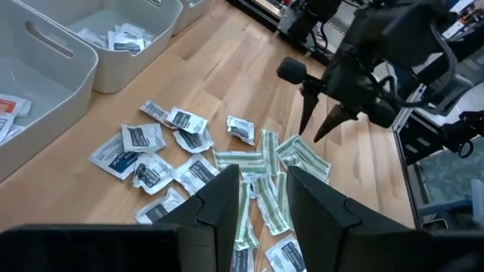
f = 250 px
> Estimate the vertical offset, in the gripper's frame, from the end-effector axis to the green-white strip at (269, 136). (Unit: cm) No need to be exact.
Move 9 cm down.
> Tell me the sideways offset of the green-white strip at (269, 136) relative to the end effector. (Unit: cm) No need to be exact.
3 cm to the right or so.
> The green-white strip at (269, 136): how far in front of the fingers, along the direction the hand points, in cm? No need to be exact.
31 cm along the approach axis.
